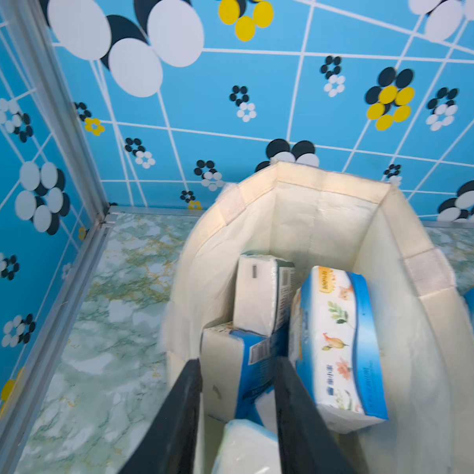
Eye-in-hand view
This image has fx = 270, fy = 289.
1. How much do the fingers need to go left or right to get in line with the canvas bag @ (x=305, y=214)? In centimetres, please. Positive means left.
-10.2
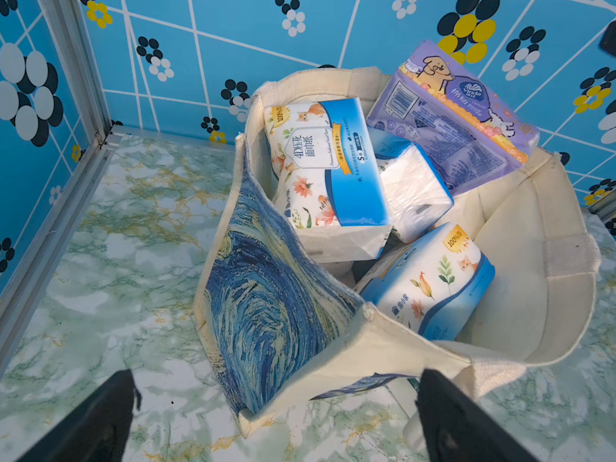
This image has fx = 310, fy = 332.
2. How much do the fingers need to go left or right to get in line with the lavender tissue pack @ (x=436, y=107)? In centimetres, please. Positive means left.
-15.2
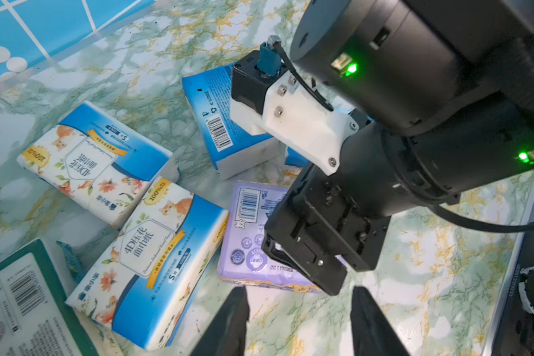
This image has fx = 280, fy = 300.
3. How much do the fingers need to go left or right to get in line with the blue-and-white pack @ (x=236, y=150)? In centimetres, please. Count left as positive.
+7.0
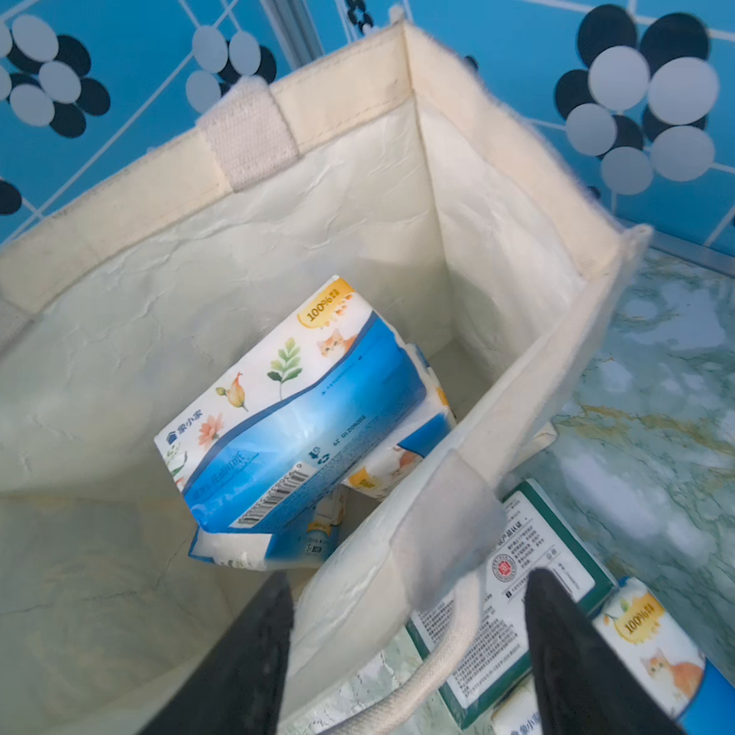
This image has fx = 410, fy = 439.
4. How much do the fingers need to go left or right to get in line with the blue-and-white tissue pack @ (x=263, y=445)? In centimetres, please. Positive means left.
+7.0
